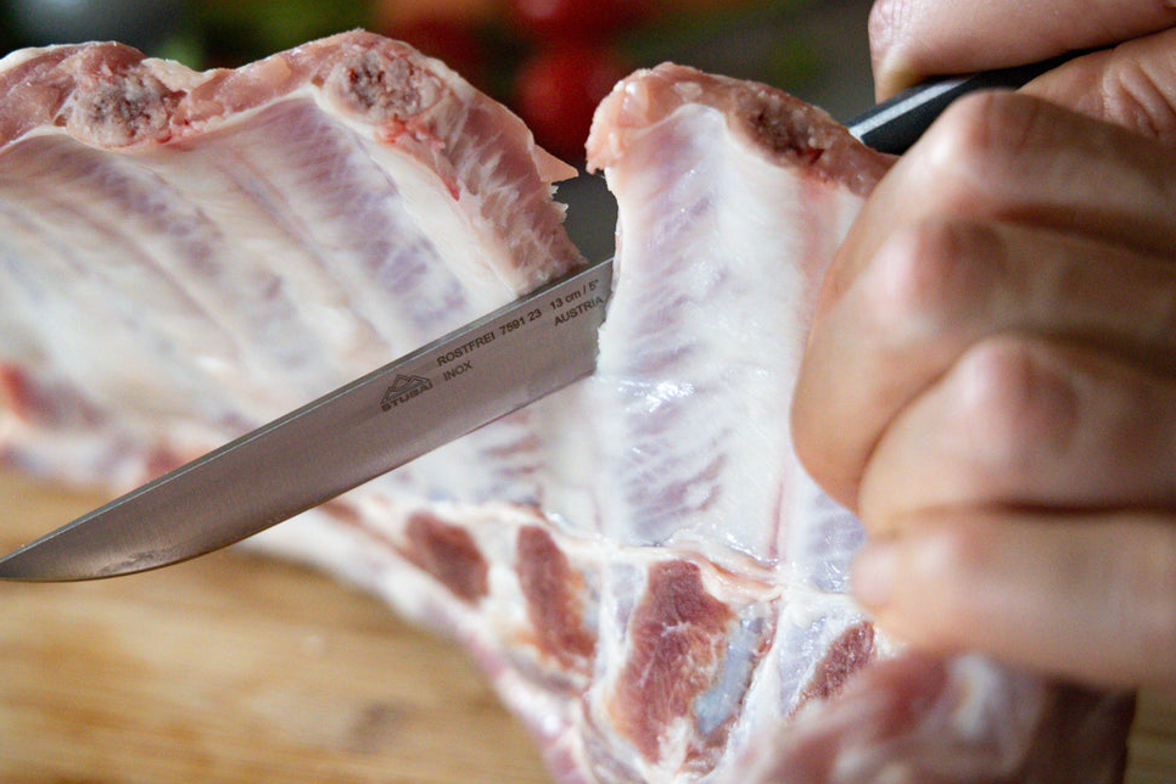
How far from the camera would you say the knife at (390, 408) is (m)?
~0.30 m.
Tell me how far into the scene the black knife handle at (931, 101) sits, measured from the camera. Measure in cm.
~30 cm.
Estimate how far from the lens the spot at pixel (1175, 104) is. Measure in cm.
~31 cm.
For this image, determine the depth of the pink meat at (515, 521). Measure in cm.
~33 cm.
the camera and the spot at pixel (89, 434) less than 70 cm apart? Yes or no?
Yes.
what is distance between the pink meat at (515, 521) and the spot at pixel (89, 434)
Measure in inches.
~4 in.
